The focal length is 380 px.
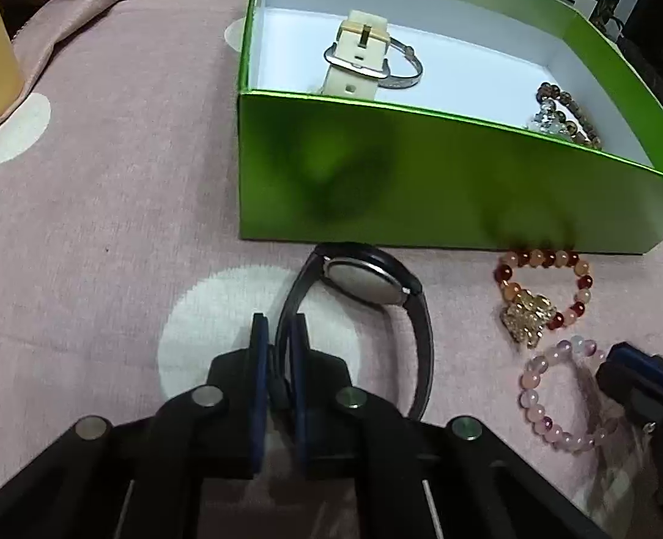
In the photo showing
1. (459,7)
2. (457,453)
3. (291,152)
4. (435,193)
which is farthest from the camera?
(459,7)

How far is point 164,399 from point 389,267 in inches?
3.47

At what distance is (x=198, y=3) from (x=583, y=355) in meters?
0.343

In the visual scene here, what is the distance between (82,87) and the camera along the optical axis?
0.164 meters

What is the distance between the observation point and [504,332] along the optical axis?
0.501 feet

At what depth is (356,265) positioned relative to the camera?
0.126 meters

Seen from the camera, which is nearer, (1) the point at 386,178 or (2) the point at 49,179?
(1) the point at 386,178

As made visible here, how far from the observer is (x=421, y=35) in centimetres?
24.9

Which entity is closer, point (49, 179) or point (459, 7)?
point (49, 179)

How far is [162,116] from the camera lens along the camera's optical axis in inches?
6.50

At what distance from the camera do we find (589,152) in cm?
10.4

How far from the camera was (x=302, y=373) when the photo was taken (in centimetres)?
9.1

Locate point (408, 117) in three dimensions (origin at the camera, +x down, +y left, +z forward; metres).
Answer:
(-0.039, -0.021, 0.092)

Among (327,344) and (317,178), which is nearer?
(317,178)

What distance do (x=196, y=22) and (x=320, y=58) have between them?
0.319 ft

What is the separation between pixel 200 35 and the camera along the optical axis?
0.663 ft

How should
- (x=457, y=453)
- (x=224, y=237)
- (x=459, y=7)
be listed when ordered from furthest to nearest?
(x=459, y=7) → (x=224, y=237) → (x=457, y=453)

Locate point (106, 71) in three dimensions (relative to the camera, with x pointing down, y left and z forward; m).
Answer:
(-0.118, 0.133, 0.173)

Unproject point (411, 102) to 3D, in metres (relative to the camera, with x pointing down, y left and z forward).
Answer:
(-0.097, -0.050, 0.204)

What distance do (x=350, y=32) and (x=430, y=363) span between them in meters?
0.127

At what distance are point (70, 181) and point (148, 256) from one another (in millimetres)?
59

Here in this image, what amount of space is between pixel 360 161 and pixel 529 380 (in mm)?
119

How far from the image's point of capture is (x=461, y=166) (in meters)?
0.111
